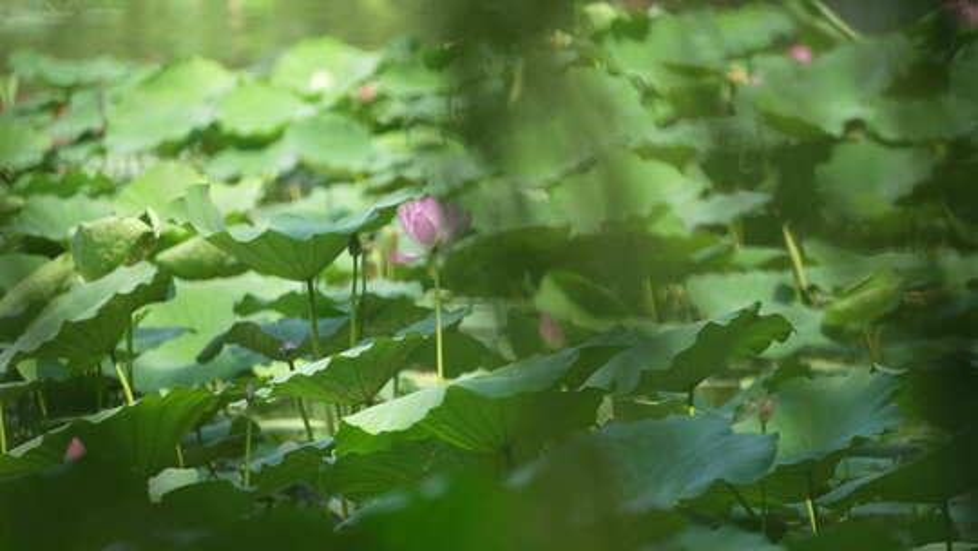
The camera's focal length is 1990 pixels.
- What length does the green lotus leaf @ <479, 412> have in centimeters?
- The physical length of the green lotus leaf @ <479, 412> comes to roughly 47 cm.
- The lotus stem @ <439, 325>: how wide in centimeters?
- The lotus stem @ <439, 325> is roughly 1 cm across.
